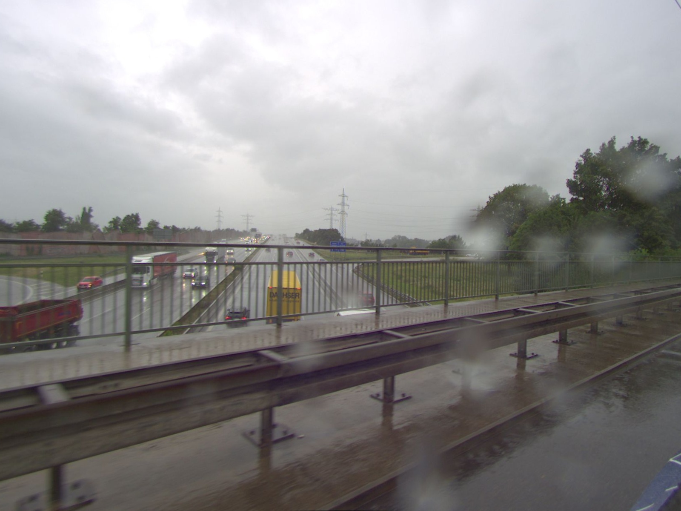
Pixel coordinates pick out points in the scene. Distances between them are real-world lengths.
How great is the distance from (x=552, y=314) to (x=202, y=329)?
105 ft

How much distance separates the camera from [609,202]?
33579mm

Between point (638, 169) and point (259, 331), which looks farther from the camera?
point (638, 169)

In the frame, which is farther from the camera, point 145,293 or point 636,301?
point 636,301

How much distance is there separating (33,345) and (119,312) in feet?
80.8

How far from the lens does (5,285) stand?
4.81 m

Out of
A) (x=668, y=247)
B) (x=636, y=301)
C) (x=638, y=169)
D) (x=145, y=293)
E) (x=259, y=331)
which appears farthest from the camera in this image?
(x=638, y=169)

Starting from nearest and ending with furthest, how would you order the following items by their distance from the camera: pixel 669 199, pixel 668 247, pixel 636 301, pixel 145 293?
1. pixel 145 293
2. pixel 636 301
3. pixel 668 247
4. pixel 669 199

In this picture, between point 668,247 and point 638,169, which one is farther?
point 638,169

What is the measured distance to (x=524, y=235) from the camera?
221 feet

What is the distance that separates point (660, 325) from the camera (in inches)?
319

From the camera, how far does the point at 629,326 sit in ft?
26.1

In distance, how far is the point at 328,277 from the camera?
25.8ft

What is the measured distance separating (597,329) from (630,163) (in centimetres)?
3227

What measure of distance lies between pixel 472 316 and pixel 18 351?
25.9 meters

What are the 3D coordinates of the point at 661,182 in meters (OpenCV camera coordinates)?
(26.00, -5.71, 34.03)

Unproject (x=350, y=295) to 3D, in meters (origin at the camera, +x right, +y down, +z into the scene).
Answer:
(0.19, 0.74, 8.14)

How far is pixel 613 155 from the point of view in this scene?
1347 inches

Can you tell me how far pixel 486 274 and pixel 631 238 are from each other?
26824mm

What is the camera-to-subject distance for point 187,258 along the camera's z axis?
240 inches

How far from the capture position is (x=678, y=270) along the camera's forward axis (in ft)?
80.1

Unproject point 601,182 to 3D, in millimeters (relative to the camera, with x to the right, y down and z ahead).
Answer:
(23226, -6193, 37334)

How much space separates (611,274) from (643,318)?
30.9 feet
